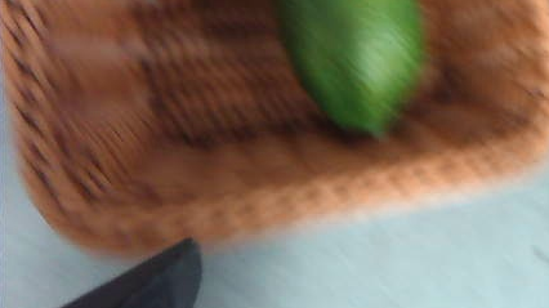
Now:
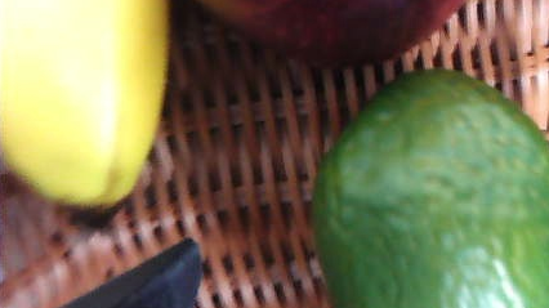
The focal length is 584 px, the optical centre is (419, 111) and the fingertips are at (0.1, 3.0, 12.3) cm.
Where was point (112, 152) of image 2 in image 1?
out of view
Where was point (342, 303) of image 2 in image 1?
[289, 23]
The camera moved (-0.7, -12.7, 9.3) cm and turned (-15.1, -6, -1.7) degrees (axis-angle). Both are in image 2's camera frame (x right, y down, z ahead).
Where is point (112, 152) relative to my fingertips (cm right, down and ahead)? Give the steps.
Same point in image 1: out of view, so can't triangulate
Estimated depth ≈ 11.3 cm
Right of the camera = (x − centre x) × depth / focal length = (112 − 419) × 11.3 / 584 = -5.9 cm
Down from the camera = (y − centre y) × depth / focal length = (152 − 111) × 11.3 / 584 = 0.8 cm
Offset = (right, down, depth) − fingertips = (-5.9, 0.8, 11.3) − (0.1, 3.0, 12.3) = (-6.0, -2.2, -1.0) cm
Between the fingers? no
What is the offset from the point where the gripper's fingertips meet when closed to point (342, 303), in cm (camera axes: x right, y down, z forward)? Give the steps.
Same point in image 1: (289, 23)
Lens distortion: small
With the camera's turn undone = (289, 23) rotated by (15.1, 6, 1.7) degrees = (350, -145)
Parallax in y = -145 − 303 = -448 px
Pixels from centre = -145 − 111 = -256 px
Depth = (focal length × move down − pixels from centre × move ahead) / parallax = (584 × (-12.7) − (-256) × 9.3) / (-448) = (-7416.8 − (-2380.8)) / (-448) = -5036 / (-448) = 11.2 cm
Right of the camera = (x − centre x) × depth / focal length = (342 − 419) × 11.2 / 584 = -1.5 cm
Down from the camera = (y − centre y) × depth / focal length = (303 − 111) × 11.2 / 584 = 3.7 cm
Offset = (right, down, depth) − fingertips = (-1.5, 3.7, 11.2) − (0.1, 3.0, 12.3) = (-1.6, 0.7, -1.1) cm
Between the fingers? yes
